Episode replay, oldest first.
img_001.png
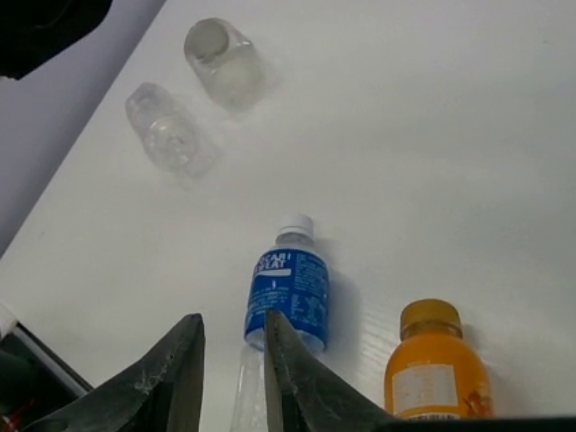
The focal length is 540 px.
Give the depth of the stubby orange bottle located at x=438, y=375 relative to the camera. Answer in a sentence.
In this image, the depth of the stubby orange bottle located at x=438, y=375 is roughly 31 centimeters.

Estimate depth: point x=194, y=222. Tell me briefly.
Measured from the camera, point x=194, y=222 is 58 centimeters away.

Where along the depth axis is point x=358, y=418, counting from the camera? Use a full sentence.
The distance from the camera to point x=358, y=418 comes out to 7 centimeters.

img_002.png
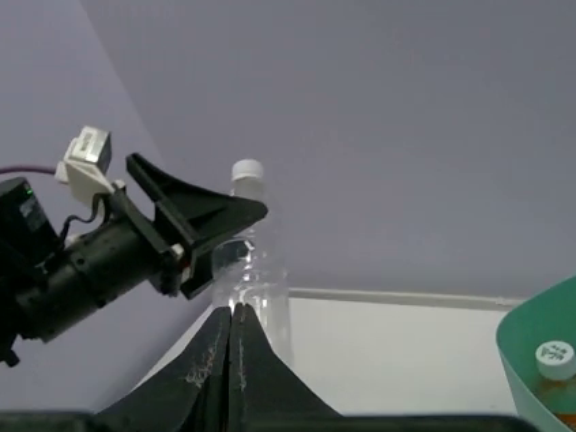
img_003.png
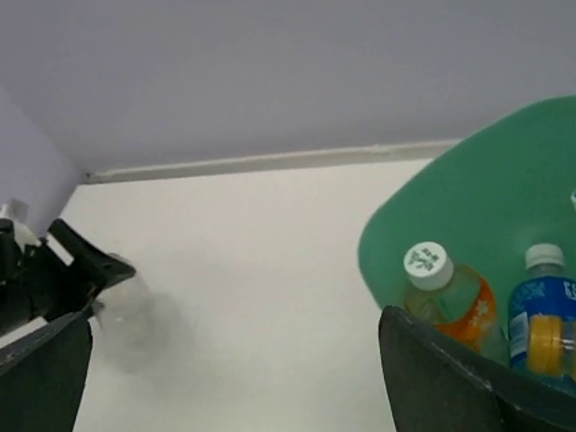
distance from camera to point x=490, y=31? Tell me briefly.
In camera coordinates, point x=490, y=31 has a depth of 62 centimeters.

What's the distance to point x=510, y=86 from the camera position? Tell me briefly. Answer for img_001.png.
The z-distance from the camera to point x=510, y=86 is 45 centimeters.

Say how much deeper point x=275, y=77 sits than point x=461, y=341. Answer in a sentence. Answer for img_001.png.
The front-to-back separation from point x=461, y=341 back to point x=275, y=77 is 30 centimeters.

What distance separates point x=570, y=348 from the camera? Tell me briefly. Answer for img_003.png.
The camera sees point x=570, y=348 at a depth of 35 centimeters.

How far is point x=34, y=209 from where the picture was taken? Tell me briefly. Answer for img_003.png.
In camera coordinates, point x=34, y=209 has a depth of 98 centimeters.

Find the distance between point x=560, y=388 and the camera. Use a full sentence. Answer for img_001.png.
The distance from the camera to point x=560, y=388 comes out to 33 centimeters.

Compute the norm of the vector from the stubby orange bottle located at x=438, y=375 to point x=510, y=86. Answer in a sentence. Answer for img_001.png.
A string stretched from the stubby orange bottle located at x=438, y=375 to point x=510, y=86 would measure 26 centimeters.

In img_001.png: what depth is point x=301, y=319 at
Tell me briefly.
The camera sees point x=301, y=319 at a depth of 39 centimeters.

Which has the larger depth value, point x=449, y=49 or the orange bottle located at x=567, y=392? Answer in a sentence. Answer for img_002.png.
Out of point x=449, y=49 and the orange bottle located at x=567, y=392, the one further from the camera is point x=449, y=49.

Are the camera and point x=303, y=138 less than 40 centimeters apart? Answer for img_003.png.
no

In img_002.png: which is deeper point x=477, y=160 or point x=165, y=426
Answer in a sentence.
Of the pair point x=477, y=160 and point x=165, y=426, the one farther out is point x=477, y=160.

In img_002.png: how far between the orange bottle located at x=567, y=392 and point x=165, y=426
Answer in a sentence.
The direct distance between the orange bottle located at x=567, y=392 and point x=165, y=426 works out to 47 centimeters.

